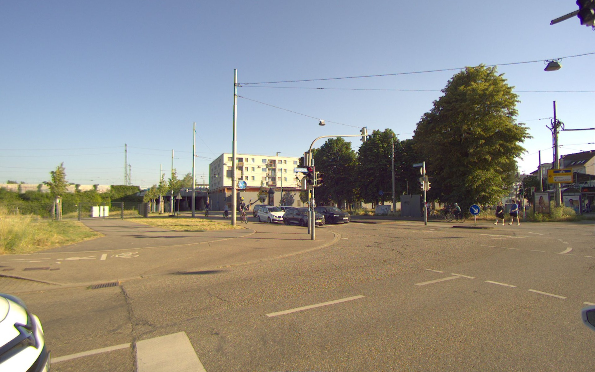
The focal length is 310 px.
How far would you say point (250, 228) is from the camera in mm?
17214

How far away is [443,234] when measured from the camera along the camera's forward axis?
13.4 m

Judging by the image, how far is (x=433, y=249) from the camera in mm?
9497

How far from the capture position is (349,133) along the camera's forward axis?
18.0m

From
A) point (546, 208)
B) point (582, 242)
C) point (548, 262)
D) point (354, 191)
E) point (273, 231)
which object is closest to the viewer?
point (548, 262)

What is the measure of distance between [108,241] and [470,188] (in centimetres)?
3226

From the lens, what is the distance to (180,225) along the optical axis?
1879cm

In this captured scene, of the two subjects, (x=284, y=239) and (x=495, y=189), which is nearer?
(x=284, y=239)

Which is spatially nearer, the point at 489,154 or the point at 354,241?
the point at 354,241

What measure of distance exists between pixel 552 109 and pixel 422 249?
2838cm

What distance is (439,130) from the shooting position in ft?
119

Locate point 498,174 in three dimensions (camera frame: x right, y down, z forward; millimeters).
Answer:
(23190, -1475, 35589)

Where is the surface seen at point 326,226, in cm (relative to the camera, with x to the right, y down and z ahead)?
(178, 244, 2040)

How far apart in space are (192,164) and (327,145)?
1121 inches

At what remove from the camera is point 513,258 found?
761 centimetres

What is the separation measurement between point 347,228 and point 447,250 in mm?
8823

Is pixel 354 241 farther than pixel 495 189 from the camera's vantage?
No

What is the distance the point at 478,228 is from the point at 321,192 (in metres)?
46.2

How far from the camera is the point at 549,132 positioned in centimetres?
2801

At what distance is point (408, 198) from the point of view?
1475 inches

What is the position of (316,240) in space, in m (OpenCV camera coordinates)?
(0.68, 2.07, 12.61)

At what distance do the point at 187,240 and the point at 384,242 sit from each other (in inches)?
304

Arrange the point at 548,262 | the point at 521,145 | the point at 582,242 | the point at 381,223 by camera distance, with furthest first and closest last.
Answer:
the point at 521,145 → the point at 381,223 → the point at 582,242 → the point at 548,262
